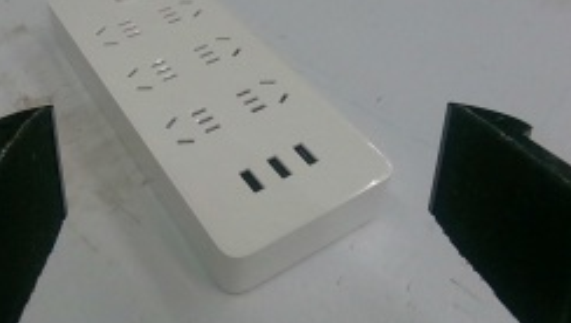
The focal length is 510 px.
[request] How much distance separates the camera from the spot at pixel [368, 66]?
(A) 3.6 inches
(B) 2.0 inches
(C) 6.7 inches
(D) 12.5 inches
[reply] D
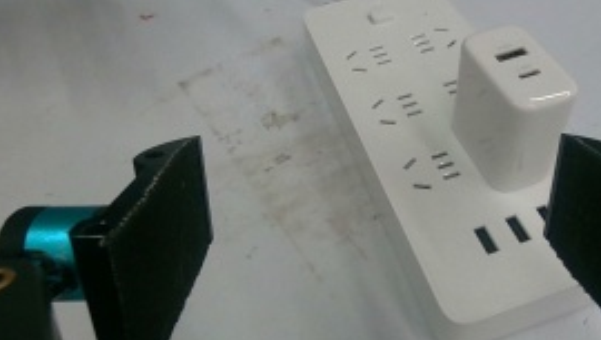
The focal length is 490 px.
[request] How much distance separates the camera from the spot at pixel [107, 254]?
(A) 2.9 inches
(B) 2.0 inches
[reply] A
